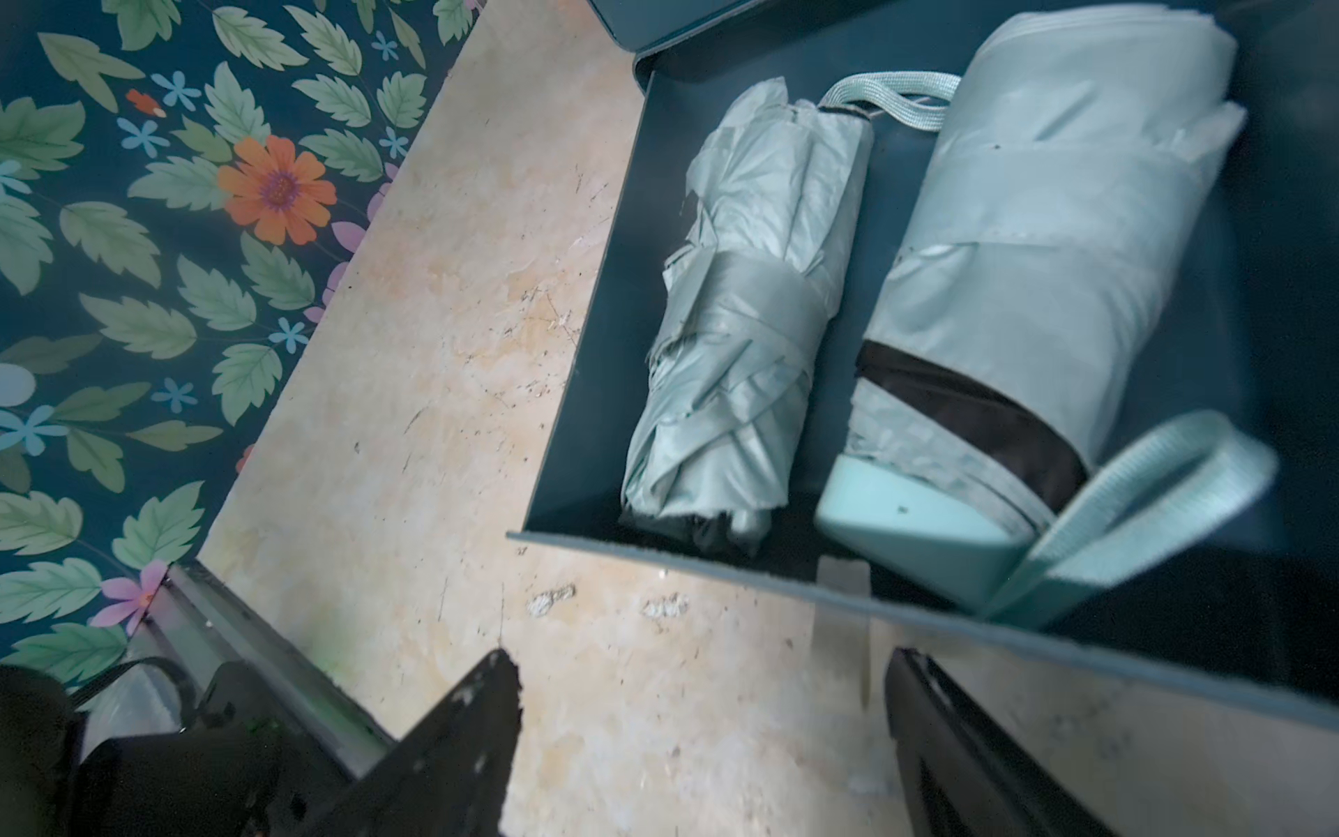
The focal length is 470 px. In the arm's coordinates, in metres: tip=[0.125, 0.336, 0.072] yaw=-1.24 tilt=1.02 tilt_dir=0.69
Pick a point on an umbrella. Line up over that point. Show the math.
Umbrella: at (755, 277)
Going straight down, the gripper lands at: (797, 671)
Offset right in the image ≈ 0.014 m (measured in the arm's xy plane; from this camera angle, the point appears left of the landing spot)
Offset up in the image ≈ 0.103 m
Image right, in the arm's axes = (cos(yaw), sin(yaw)) = (cos(-1.24), sin(-1.24)) = (0.325, -0.946)
Image up, in the arm's axes = (-sin(yaw), cos(yaw)) = (0.946, 0.325)
Move = offset right × image right + offset up × image up = 0.014 × (0.325, -0.946) + 0.103 × (0.946, 0.325) = (0.102, 0.020) m
New position = tip + move = (0.125, 0.336) + (0.102, 0.020) = (0.227, 0.356) m
Distance to move = √(0.102² + 0.020²) = 0.104 m
Lined up before moving (within 0.02 m)? 0.104 ≥ 0.02, so no
